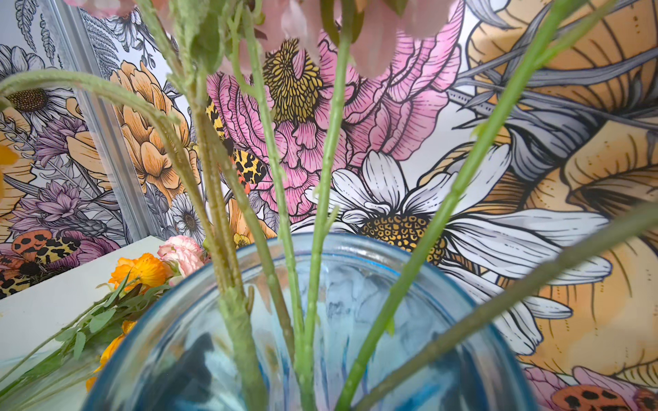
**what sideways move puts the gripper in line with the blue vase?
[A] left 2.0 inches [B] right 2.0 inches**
[A]

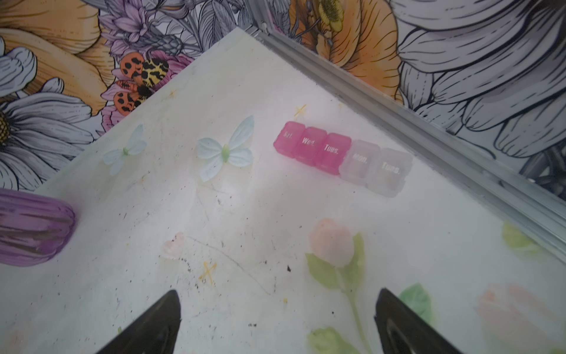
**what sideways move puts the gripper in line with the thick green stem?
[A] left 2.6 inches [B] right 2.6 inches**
[B]

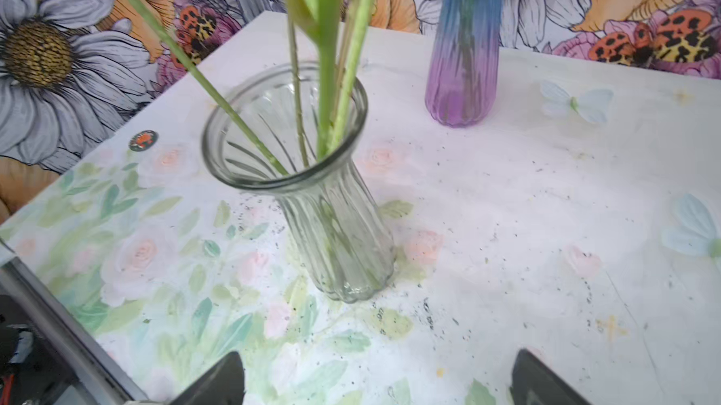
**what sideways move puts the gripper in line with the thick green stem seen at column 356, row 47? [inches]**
Left 0.4 inches.

